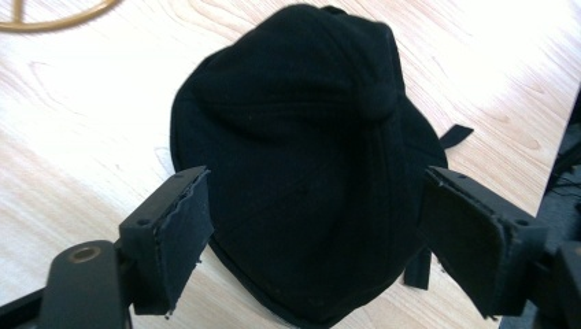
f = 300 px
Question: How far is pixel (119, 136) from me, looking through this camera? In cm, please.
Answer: ~19.9 cm

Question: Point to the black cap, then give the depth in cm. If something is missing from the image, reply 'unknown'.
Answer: (308, 137), 15.4 cm

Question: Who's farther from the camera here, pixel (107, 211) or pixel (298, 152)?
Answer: Pixel (107, 211)

